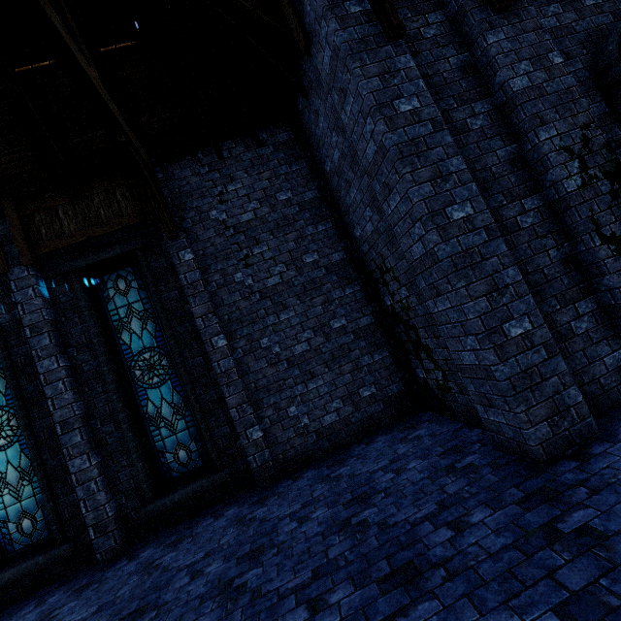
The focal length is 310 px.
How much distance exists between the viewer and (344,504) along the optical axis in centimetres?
421

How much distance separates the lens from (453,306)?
373 cm

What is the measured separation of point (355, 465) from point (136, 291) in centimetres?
568

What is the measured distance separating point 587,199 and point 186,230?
6.71 meters

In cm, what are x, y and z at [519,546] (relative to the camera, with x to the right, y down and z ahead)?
(170, 192, 252)

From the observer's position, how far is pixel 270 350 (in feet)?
21.1

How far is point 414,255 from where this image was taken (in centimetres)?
412

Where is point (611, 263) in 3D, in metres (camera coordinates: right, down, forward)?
(3.66, -0.57, 3.77)

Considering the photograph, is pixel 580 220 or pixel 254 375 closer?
pixel 580 220

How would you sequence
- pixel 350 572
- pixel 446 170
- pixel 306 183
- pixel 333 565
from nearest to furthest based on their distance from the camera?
pixel 350 572, pixel 333 565, pixel 446 170, pixel 306 183

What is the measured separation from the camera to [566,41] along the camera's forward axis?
461 cm

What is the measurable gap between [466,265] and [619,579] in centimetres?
275

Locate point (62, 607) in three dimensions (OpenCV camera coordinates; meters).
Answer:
(-3.68, 4.41, 4.61)

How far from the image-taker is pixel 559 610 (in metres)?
1.97

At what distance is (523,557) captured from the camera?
242cm

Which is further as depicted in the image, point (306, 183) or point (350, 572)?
point (306, 183)

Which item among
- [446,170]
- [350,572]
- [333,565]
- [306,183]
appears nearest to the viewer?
[350,572]

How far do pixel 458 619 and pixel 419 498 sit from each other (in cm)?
152

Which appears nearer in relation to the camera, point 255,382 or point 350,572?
point 350,572

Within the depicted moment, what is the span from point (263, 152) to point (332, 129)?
207 cm

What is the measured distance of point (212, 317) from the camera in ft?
20.9

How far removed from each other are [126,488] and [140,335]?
2972mm

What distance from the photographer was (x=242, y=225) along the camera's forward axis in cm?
679
